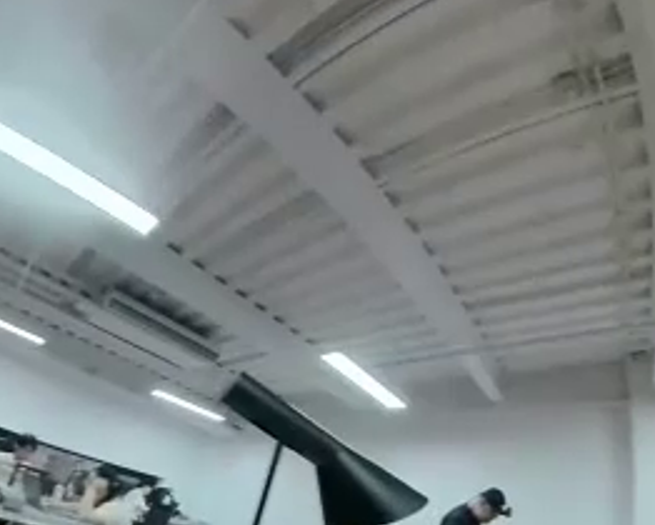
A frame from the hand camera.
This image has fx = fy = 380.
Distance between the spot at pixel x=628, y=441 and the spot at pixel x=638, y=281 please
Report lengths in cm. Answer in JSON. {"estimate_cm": 169}
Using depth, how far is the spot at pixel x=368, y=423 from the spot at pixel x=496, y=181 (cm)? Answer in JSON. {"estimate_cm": 371}
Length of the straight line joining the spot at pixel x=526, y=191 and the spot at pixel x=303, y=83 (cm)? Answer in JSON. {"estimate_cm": 141}
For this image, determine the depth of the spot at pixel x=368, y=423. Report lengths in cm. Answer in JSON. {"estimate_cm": 485}
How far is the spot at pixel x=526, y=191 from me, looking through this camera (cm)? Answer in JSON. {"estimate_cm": 233}
